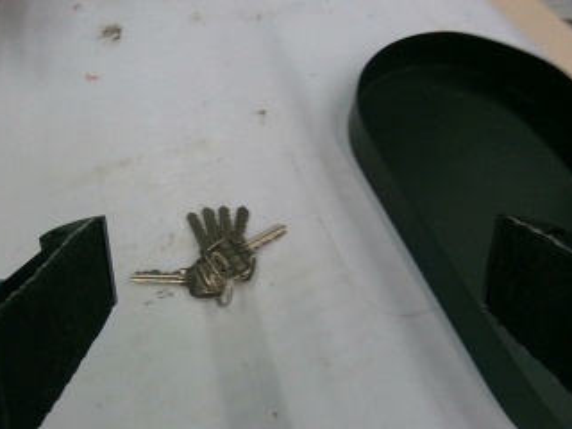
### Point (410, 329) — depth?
20.9 centimeters from the camera.

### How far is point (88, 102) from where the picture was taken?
About 27.3 centimeters.

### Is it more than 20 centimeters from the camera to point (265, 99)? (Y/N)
Y

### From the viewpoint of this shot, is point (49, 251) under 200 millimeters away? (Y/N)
Y

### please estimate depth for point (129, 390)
Roughly 18.2 centimeters from the viewpoint.

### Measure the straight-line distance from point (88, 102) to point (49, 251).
It comes to 24.4 centimeters.

